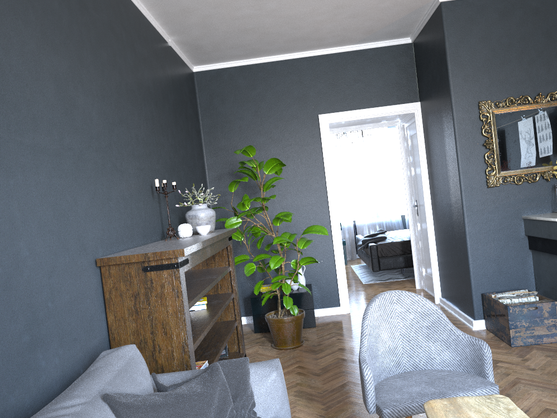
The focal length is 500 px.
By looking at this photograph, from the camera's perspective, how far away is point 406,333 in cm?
255

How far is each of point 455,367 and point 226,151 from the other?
3.84 m

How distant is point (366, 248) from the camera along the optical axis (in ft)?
25.5

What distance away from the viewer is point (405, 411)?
214 cm

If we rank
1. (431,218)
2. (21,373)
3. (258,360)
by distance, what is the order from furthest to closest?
(431,218) > (258,360) > (21,373)

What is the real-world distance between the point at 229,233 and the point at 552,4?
3468 mm

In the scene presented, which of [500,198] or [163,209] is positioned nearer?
[163,209]

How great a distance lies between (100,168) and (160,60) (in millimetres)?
1897

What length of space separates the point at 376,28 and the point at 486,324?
3.08 m

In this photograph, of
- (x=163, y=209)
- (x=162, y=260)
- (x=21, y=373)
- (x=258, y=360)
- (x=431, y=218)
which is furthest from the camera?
(x=431, y=218)

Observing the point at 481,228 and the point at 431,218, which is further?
the point at 431,218

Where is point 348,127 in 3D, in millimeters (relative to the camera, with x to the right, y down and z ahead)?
(918, -1075, 6533)

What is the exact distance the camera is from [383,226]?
399 inches

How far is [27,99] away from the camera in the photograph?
6.75ft

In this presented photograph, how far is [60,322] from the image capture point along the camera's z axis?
2101mm

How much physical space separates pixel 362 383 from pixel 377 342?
0.98ft

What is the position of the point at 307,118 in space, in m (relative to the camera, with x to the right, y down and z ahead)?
(0.33, -1.03, 5.65)

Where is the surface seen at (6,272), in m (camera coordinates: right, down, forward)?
(-0.98, 0.23, 1.77)

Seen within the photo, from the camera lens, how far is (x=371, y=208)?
10114 millimetres

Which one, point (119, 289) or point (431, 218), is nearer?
point (119, 289)

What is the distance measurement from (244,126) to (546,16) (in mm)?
3123

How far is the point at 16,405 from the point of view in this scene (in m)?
1.74

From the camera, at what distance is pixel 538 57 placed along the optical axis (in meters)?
4.41
